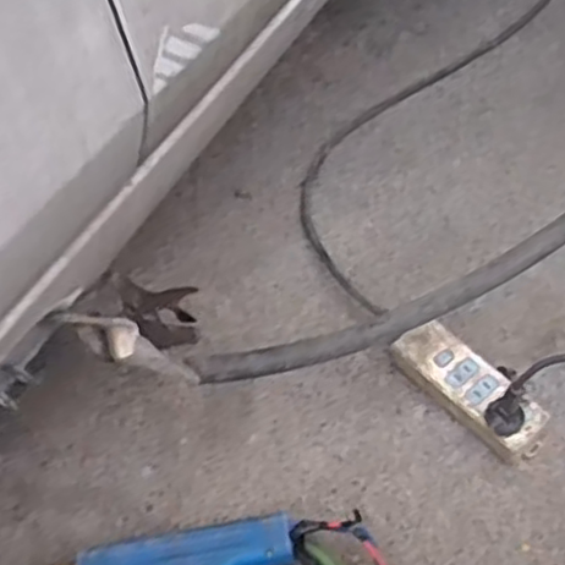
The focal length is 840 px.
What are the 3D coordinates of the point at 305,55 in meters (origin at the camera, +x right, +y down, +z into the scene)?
(0.032, -0.289, 1.111)

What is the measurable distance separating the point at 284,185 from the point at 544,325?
13.15 inches

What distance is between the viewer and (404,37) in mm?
1121

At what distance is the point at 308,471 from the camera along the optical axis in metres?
0.74

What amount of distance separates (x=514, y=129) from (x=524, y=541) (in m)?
0.53

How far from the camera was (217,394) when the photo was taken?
792 millimetres

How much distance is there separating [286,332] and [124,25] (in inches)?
16.55

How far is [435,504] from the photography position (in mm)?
708

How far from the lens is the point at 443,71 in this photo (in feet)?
3.55

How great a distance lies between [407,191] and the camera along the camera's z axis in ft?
3.13

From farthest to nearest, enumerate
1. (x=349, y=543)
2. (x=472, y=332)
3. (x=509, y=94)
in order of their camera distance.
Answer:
1. (x=509, y=94)
2. (x=472, y=332)
3. (x=349, y=543)

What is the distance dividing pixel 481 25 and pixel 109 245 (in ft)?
2.41

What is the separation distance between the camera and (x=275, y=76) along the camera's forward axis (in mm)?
1090

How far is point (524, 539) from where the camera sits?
683 mm

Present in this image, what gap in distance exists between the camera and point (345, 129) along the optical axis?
1.03m

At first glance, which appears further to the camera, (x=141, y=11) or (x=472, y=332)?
(x=472, y=332)

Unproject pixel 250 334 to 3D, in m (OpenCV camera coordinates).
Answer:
(-0.031, 0.052, 0.843)

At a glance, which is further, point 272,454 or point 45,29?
point 272,454

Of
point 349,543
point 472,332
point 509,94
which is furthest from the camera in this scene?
point 509,94

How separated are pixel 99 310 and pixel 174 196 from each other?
1.283 ft

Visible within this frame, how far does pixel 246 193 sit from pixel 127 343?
408mm

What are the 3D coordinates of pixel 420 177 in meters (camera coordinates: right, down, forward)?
(0.159, -0.119, 0.964)

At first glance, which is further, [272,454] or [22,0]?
[272,454]
